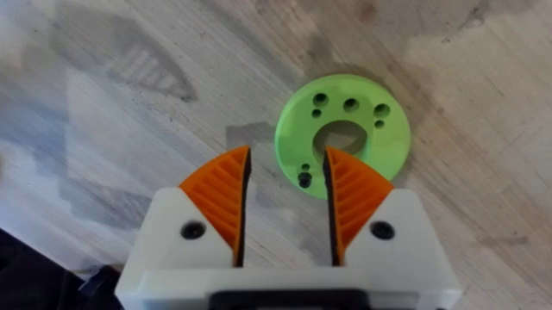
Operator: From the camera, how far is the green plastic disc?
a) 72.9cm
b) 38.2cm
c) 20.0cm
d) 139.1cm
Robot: c)
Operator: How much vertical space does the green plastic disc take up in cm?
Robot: 2.4cm
